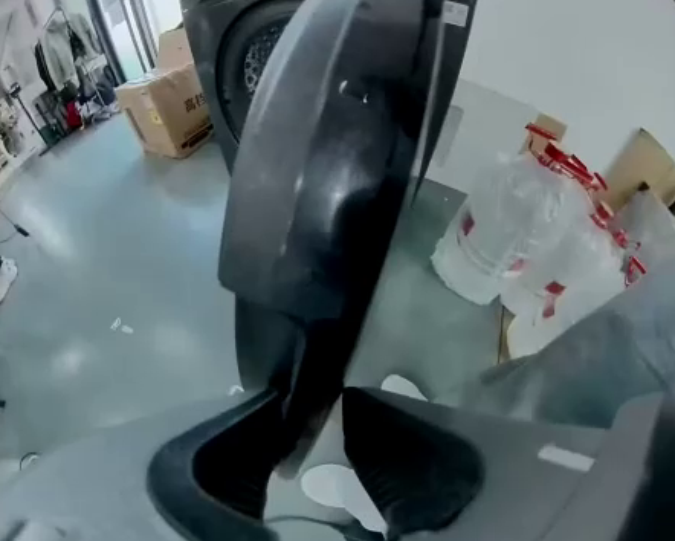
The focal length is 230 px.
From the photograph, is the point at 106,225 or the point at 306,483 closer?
the point at 306,483

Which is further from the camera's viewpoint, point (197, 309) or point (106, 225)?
point (106, 225)

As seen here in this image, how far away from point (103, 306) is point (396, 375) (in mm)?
1086

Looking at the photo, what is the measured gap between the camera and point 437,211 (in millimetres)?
1015

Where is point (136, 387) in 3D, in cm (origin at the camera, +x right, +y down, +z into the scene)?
(-61.8, 36.7, 51.8)

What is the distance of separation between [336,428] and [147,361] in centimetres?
62.3

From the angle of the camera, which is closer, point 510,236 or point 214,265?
point 510,236

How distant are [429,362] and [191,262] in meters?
0.907

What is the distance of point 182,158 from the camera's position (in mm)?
1118

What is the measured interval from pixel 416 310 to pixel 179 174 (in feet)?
4.389

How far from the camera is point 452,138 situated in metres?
0.911

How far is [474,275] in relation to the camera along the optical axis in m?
0.701

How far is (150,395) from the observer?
51.7 centimetres

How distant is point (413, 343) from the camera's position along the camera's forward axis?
708mm

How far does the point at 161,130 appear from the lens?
3.139 ft

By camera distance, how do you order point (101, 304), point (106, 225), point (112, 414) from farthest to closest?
point (106, 225) > point (101, 304) > point (112, 414)

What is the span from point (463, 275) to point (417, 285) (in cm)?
15.8

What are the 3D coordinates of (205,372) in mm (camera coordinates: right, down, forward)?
(-388, 304, 586)

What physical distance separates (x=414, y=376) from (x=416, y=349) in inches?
3.39

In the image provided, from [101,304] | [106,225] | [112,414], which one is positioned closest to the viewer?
[112,414]

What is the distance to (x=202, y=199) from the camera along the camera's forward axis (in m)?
0.958

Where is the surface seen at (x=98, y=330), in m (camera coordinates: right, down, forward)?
(-0.869, 0.219, 0.578)

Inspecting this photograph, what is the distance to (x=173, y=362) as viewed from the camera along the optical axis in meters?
0.581
